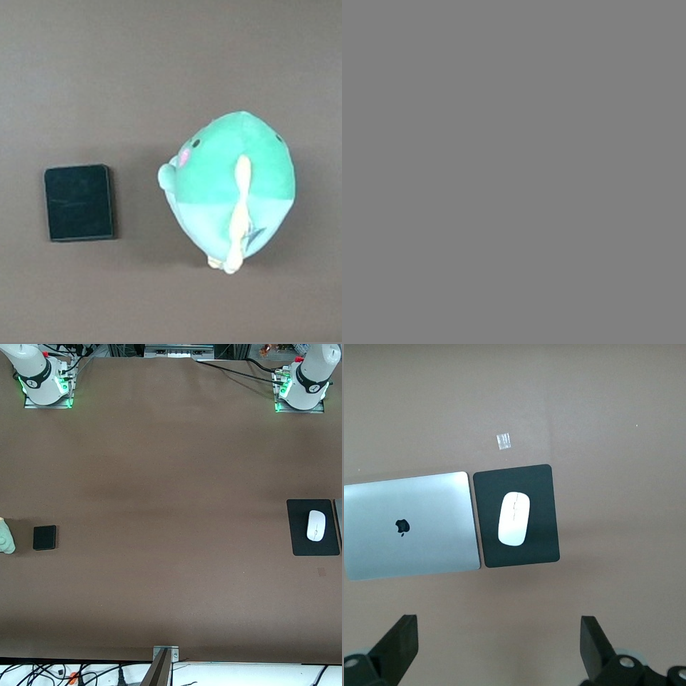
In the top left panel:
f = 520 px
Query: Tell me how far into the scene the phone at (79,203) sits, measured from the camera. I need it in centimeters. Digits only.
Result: 58.0
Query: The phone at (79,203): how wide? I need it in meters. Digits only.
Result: 0.072
